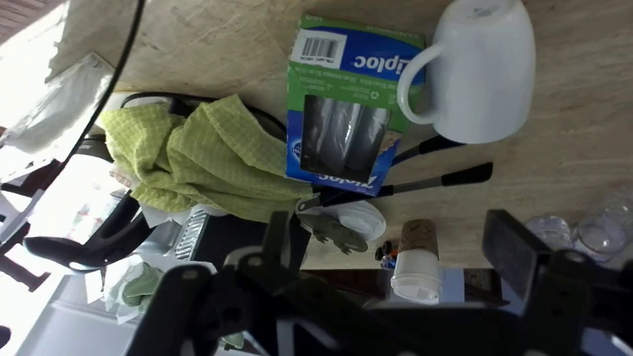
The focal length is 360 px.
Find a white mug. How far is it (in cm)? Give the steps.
Location: (480, 57)
Edges: (402, 71), (534, 71)
Span in the image = 534 - 402 = 132 px
Actual span ≈ 10.8 cm
Distance = focal length * actual span / span in the image = 360 * 10.8 / 132 = 29.5 cm
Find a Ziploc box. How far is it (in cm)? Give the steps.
Location: (350, 57)
Edges: (287, 93), (405, 117)
Span in the image = sqrt((405 - 287)^2 + (117 - 93)^2) = 120 px
Actual span ≈ 12.0 cm
Distance = focal length * actual span / span in the image = 360 * 12.0 / 120 = 36.0 cm
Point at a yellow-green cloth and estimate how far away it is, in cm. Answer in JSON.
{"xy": [205, 158], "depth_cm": 51.8}
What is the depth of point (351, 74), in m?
0.333
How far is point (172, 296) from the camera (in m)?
0.098
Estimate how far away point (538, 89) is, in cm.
39.6
